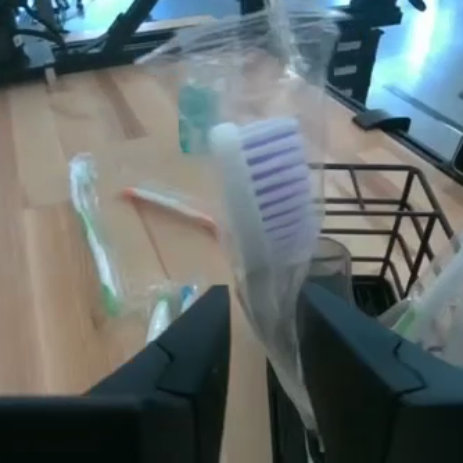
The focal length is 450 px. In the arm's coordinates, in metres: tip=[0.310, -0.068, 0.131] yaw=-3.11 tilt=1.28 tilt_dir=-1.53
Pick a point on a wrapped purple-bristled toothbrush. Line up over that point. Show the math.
Wrapped purple-bristled toothbrush: at (265, 191)
Going straight down, the gripper lands at: (267, 296)
Offset right in the image ≈ -0.001 m
Offset up in the image ≈ 0.006 m
Image right, in the arm's axes = (cos(yaw), sin(yaw)) = (cos(-3.11), sin(-3.11)) = (-1.000, -0.032)
Image up, in the arm's axes = (-sin(yaw), cos(yaw)) = (0.032, -1.000)
Move = offset right * image right + offset up * image up = -0.001 * (-1.000, -0.032) + 0.006 * (0.032, -1.000) = (0.001, -0.006) m
Goal = tip + move = (0.310, -0.068) + (0.001, -0.006) = (0.311, -0.074) m
Length of the move = sqrt(0.001^2 + (-0.006)^2) = 0.006 m
Lined up before the move (within 0.02 m)? 0.006 < 0.02, so yes
